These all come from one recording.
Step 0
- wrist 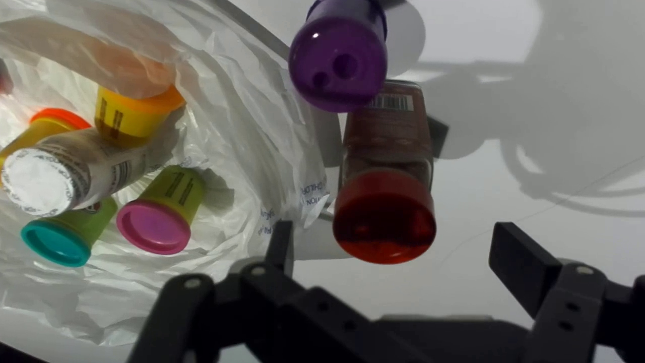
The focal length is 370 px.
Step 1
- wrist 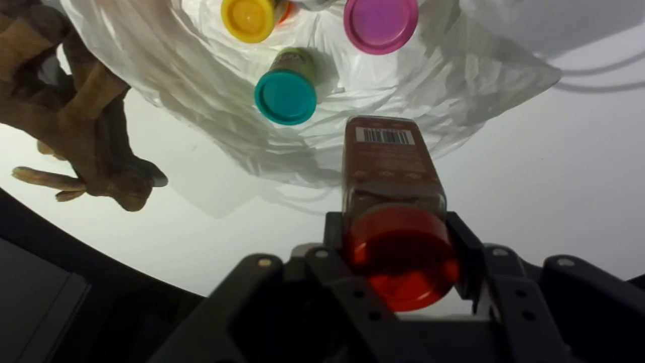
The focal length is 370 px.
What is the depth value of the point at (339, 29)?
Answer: 30.2 centimeters
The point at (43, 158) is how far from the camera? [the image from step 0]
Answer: 19.7 centimeters
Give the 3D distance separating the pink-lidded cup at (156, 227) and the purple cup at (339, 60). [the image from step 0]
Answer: 18.2 centimeters
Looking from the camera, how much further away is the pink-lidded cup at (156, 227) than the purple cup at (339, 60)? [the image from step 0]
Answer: 10.0 centimeters
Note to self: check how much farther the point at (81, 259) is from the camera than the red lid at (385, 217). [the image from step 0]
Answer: 14.0 centimeters
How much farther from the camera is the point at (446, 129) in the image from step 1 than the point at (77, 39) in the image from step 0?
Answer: 11.1 centimeters
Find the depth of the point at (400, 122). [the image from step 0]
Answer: 18.5 centimeters
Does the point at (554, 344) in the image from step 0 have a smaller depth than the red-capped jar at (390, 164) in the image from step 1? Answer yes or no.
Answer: Yes
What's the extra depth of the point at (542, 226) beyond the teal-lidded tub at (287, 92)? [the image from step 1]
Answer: 17.5 centimeters
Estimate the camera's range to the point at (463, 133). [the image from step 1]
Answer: 28.6 centimeters
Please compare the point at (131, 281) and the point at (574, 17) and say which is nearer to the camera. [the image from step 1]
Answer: The point at (574, 17)
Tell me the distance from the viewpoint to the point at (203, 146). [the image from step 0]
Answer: 26.4 centimeters
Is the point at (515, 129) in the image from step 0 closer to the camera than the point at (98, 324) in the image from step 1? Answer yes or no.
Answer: Yes
